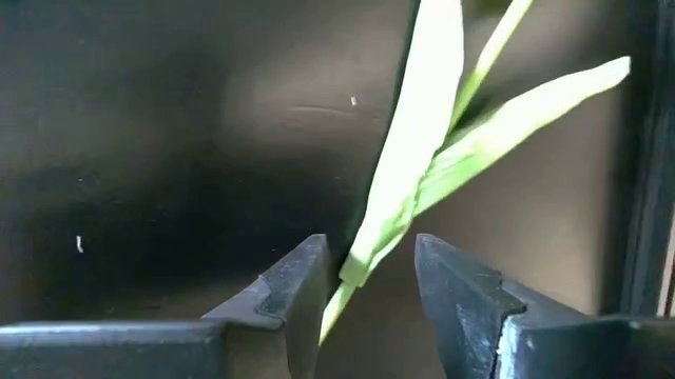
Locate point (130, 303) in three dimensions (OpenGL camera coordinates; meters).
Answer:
(-0.056, -0.030, -0.089)

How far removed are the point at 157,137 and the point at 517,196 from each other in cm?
12.9

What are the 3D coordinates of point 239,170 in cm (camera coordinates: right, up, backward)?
(-2.8, 0.6, -9.3)

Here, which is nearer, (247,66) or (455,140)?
(247,66)

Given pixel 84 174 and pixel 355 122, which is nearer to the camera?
pixel 84 174

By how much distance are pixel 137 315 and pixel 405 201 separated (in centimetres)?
8.3

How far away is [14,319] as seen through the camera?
0.08m

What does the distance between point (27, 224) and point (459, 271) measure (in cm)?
9.8

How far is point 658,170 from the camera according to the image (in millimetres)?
157

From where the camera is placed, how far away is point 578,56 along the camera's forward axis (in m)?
0.13

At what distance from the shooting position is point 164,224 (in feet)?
0.29

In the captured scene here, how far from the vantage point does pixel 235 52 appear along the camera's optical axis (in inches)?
3.35

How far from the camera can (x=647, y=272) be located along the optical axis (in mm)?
174

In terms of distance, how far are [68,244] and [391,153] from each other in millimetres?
89

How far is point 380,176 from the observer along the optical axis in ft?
0.36

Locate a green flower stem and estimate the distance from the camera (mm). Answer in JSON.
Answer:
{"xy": [406, 184], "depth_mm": 109}

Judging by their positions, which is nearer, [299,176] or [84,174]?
[84,174]

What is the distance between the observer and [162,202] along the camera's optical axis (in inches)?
3.42
